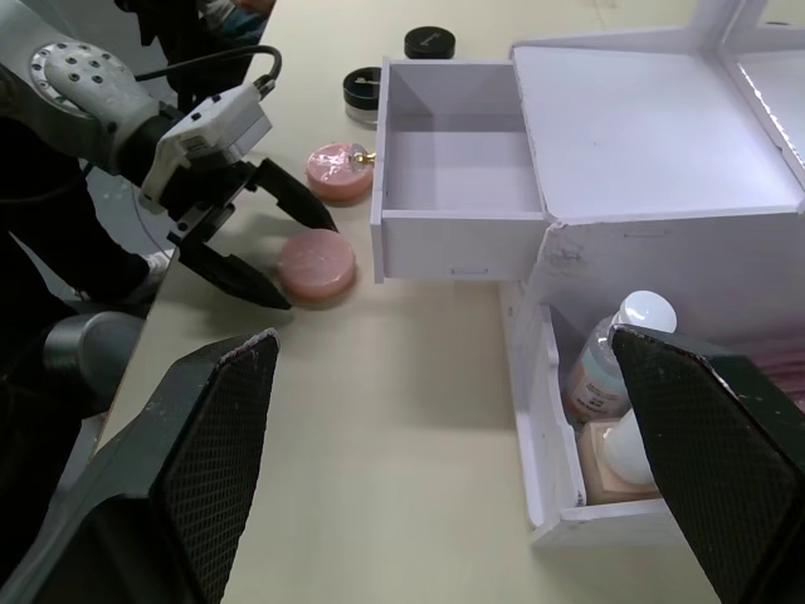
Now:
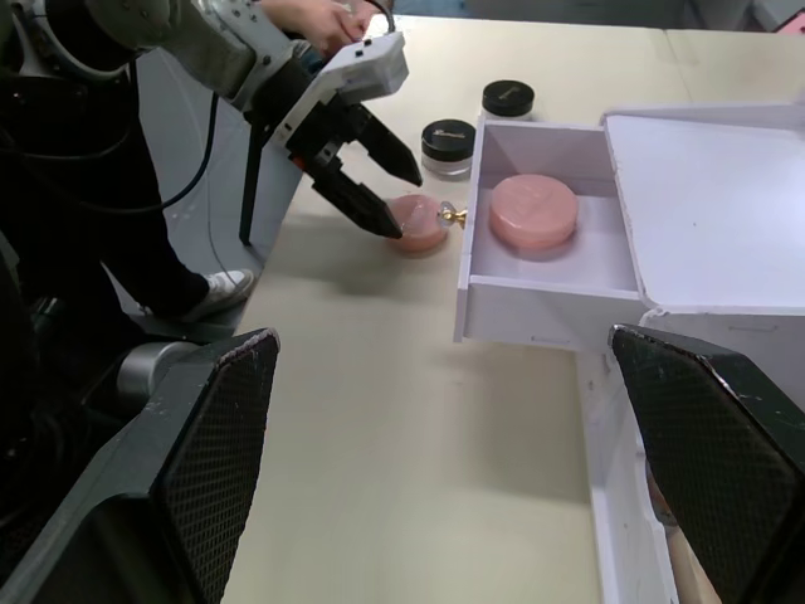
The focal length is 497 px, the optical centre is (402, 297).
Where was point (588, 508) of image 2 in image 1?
[514, 433]
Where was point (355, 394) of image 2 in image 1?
[284, 342]
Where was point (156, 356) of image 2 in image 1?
[83, 327]
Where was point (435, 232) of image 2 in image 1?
[358, 179]
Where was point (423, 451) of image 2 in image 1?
[354, 390]
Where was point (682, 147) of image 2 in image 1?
[585, 74]
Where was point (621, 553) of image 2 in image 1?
[541, 461]
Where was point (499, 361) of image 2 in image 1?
[427, 300]
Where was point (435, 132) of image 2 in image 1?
[357, 80]
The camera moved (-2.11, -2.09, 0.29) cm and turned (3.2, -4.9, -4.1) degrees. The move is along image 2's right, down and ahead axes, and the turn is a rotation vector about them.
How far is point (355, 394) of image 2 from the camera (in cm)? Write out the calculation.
Same point in image 1: (284, 342)
Lens distortion: small
Without the rotation = (284, 342) rotated by (-3.2, 4.9, 4.1) degrees = (324, 362)
Disparity in y = 362 − 394 = -32 px
Pixels from centre = 362 − 297 = 65 px
Depth = (focal length × move down − pixels from centre × move ahead) / disparity = (497 × (-2.09) − 65 × 0.29) / (-32) = (-1038.73 − 18.85) / (-32) = -1057.58 / (-32) = 33.0 cm
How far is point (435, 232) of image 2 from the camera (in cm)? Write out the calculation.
Same point in image 1: (358, 179)
Lens distortion: small
Without the rotation = (358, 179) rotated by (-3.2, 4.9, 4.1) degrees = (408, 207)
Disparity in x = 408 − 435 = -27 px
Pixels from centre = 408 − 402 = 6 px
Depth = (focal length × move right − pixels from centre × move ahead) / disparity = (497 × (-2.11) − 6 × 0.29) / (-27) = (-1048.67 − 1.74) / (-27) = -1050.41 / (-27) = 38.9 cm
